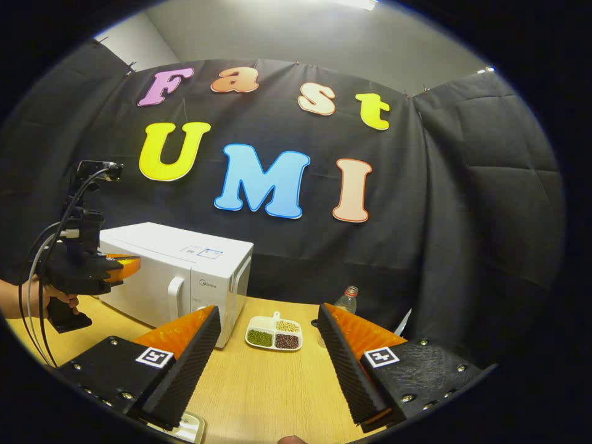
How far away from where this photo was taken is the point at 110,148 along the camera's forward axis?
596mm

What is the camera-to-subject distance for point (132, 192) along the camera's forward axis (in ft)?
2.13

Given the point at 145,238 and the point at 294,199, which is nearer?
the point at 145,238

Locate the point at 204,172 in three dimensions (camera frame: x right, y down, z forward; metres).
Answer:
(-0.360, -0.230, 0.705)

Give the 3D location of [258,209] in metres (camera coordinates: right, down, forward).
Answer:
(-0.142, -0.055, 0.740)

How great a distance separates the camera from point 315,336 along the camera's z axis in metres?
0.47

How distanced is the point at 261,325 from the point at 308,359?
16.5 centimetres

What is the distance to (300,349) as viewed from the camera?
1.311ft

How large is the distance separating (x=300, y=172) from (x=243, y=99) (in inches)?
18.95

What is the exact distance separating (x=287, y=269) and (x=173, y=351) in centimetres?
70.6

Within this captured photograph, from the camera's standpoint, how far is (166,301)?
1.010ft

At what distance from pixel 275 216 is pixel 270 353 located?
0.54 metres

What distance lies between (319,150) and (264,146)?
225 mm

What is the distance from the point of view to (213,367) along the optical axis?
10.80 inches

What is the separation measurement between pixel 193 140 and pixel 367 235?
2.814 feet

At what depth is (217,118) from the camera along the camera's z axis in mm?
704

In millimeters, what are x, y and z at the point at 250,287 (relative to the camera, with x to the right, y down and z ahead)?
(-179, 305, 746)

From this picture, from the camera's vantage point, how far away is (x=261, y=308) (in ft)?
1.90

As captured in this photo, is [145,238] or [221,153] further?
[221,153]

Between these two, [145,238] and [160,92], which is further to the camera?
[160,92]

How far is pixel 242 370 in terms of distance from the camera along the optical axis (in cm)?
28.7
